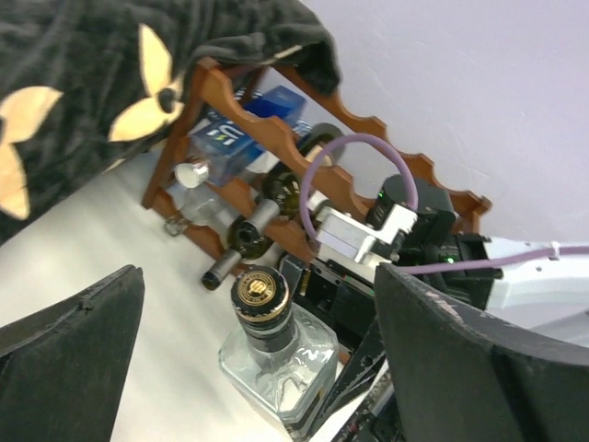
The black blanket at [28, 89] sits thirty-five centimetres from the gripper's fingertips.
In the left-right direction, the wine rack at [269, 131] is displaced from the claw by one centimetre to the right.
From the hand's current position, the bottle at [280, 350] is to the right.
